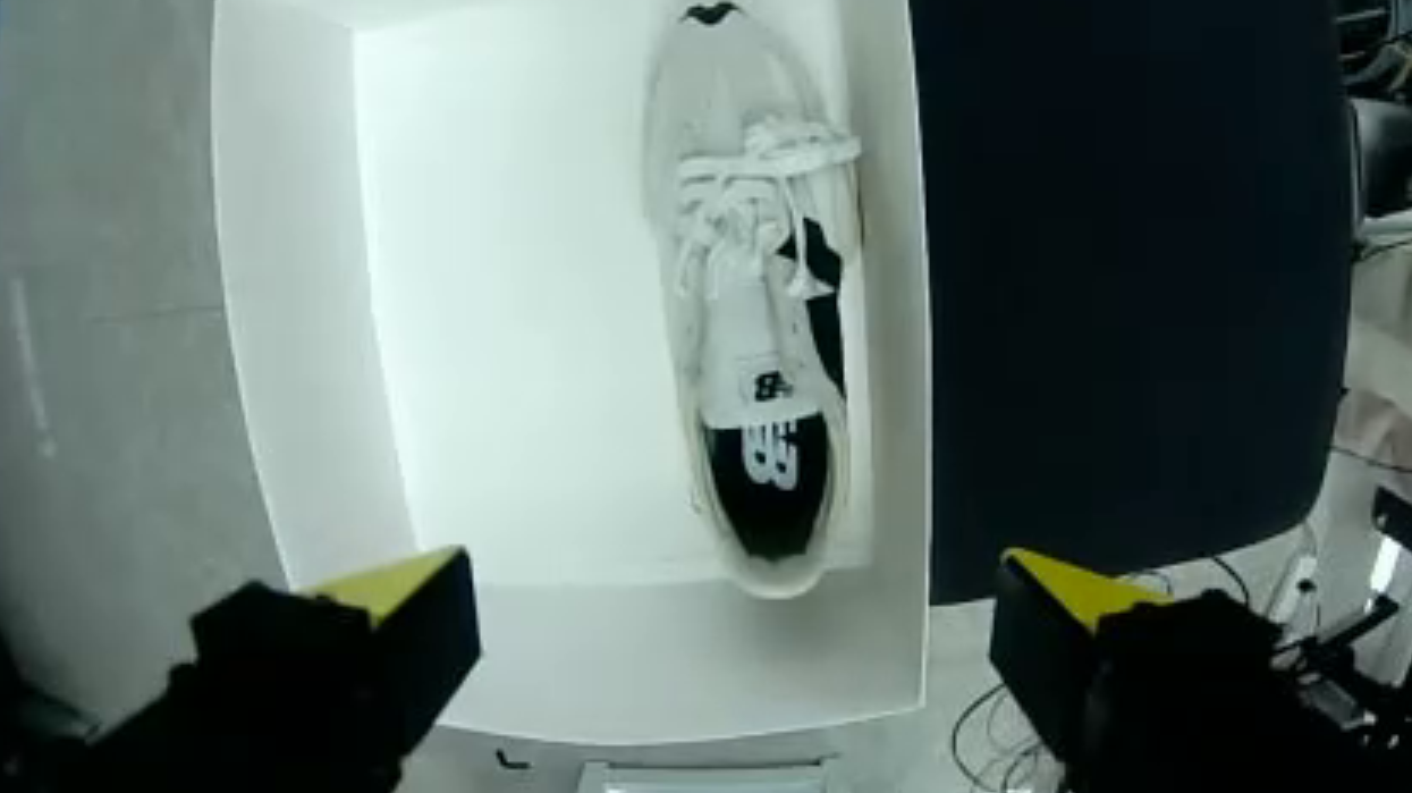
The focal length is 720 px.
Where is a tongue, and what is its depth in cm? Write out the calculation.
Position in the image: (746, 393)
Edges: (721, 294), (764, 423)
Span in the image = √((764 − 721)² + (423 − 294)²) = 136 px
Physical span ≈ 6.0 cm
Depth = focal length × physical span ÷ span in the image = 720 × 6.0 ÷ 136 = 31.8 cm
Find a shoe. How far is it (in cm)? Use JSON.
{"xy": [746, 158], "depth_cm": 32.0}
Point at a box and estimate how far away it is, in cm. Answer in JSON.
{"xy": [444, 277], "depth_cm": 40.3}
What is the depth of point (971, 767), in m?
1.295
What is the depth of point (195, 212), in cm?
118.4
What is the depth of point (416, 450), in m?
0.418
